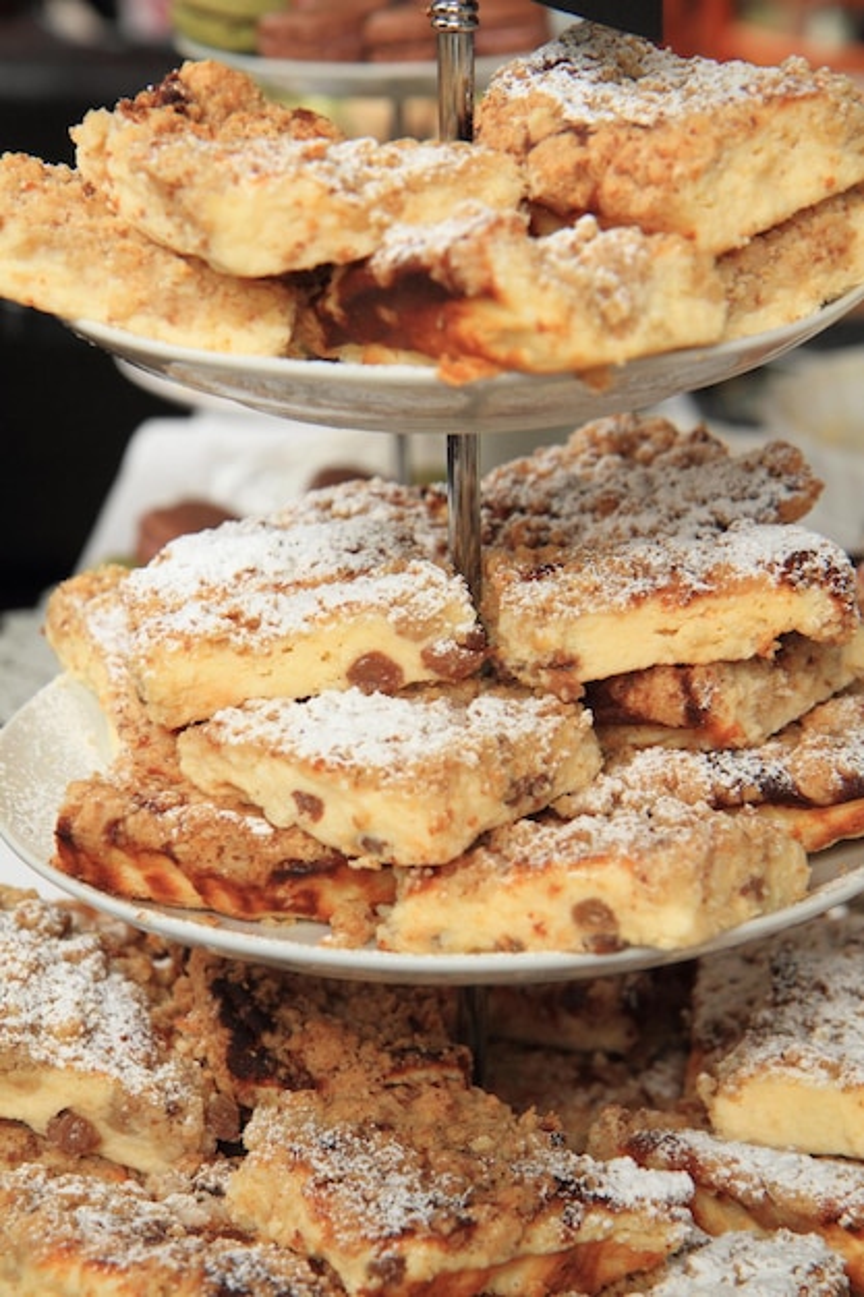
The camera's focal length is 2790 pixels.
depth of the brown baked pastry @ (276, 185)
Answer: Approx. 53.4 centimetres
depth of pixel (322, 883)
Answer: Approx. 58.9 centimetres
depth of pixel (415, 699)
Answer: Approx. 60.3 centimetres
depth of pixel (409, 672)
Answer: Approx. 60.1 centimetres
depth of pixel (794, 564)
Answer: Approx. 60.4 centimetres
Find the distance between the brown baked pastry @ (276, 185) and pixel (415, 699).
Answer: Approx. 12.4 centimetres
